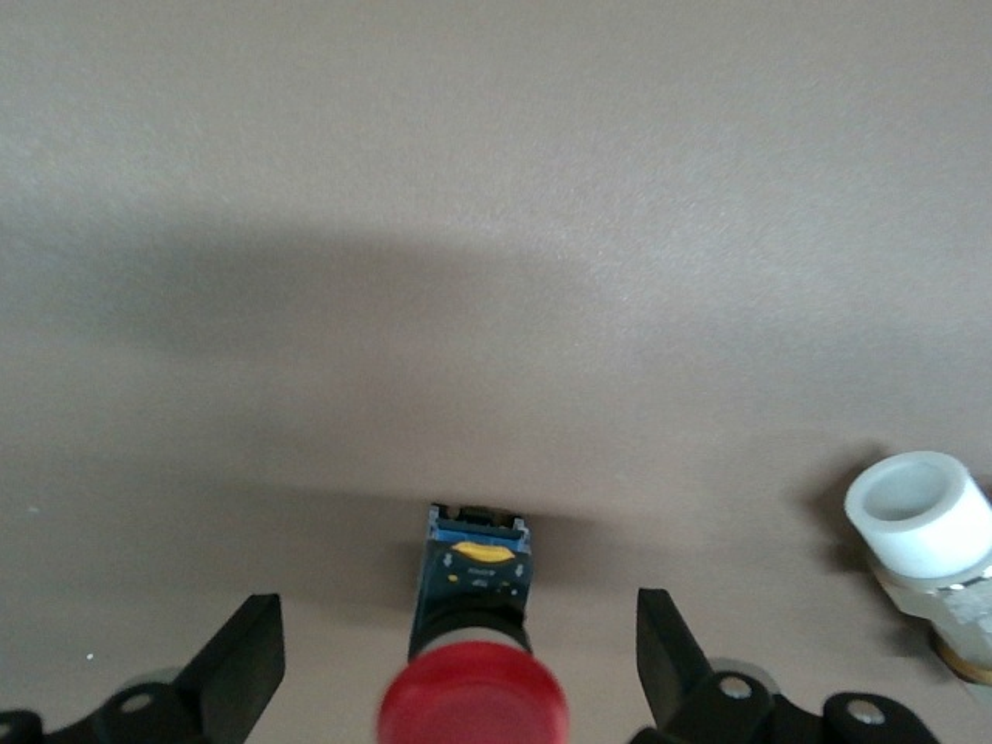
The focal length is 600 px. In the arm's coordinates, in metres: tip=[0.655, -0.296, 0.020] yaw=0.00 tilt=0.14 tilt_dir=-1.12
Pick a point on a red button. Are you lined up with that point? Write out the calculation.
Red button: pixel (471, 716)
Where the gripper would land: (463, 550)
Offset right in the image ≈ 0.002 m
Offset up in the image ≈ 0.008 m (measured parallel to the ground, though from here the point appears below the landing spot)
Image right, in the arm's axes = (cos(yaw), sin(yaw)) = (cos(0.00), sin(0.00)) = (1.000, 0.000)
Image up, in the arm's axes = (-sin(yaw), cos(yaw)) = (0.000, 1.000)
Move = offset right × image right + offset up × image up = 0.002 × (1.000, 0.000) + 0.008 × (0.000, 1.000) = (0.002, 0.008) m
Target = tip + move = (0.655, -0.296) + (0.002, 0.008) = (0.657, -0.288) m
Length of the move = √(0.002² + 0.008²) = 0.008 m
Lined up (within 0.02 m)? 0.008 < 0.02, so yes
